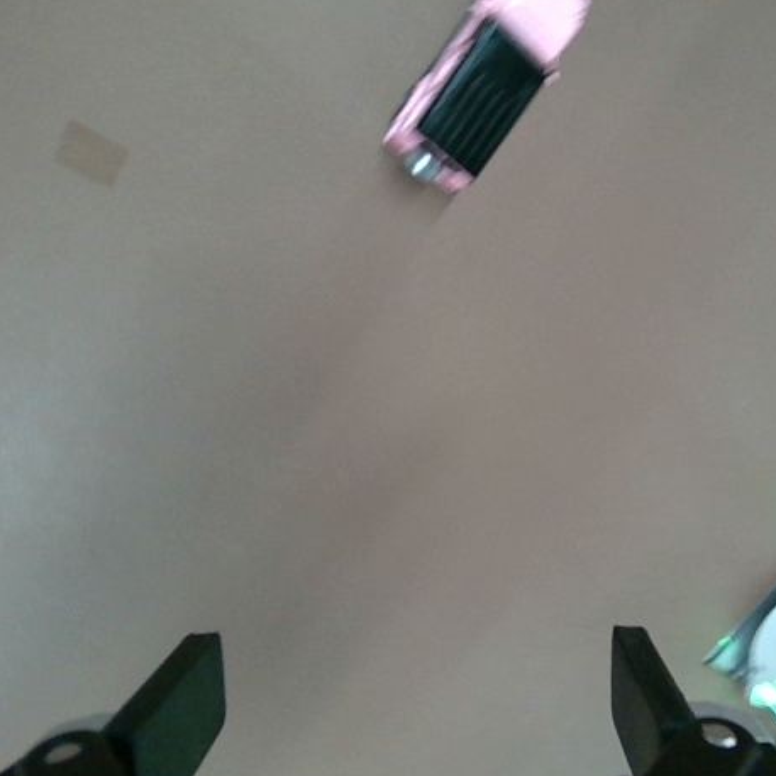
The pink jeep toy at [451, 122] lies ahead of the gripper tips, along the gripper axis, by 206 millimeters.
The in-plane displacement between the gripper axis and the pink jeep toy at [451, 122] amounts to 4 millimeters to the right and 191 millimeters up.
